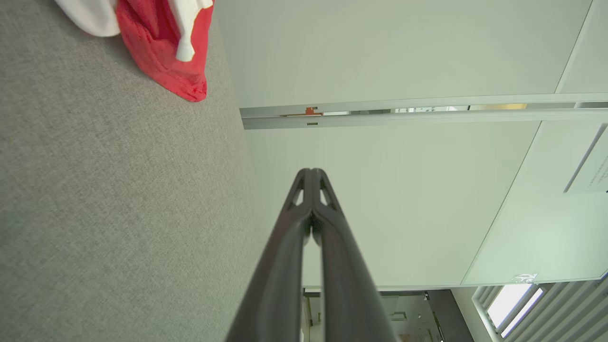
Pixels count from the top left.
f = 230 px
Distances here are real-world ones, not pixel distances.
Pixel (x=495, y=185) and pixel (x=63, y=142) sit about 43.9 inches from each other.
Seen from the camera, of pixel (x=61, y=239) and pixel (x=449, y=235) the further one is pixel (x=449, y=235).
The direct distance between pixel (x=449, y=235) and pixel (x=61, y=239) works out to 47.8 inches.
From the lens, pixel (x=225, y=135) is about 13.4 inches away.
